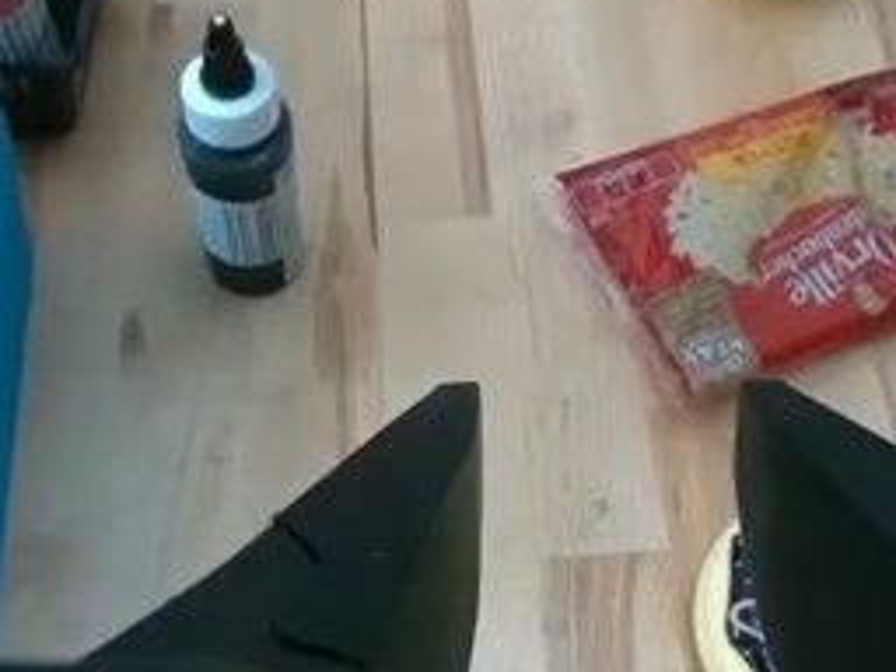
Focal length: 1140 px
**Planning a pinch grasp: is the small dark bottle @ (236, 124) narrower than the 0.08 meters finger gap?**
yep

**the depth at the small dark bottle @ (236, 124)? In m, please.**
0.322 meters

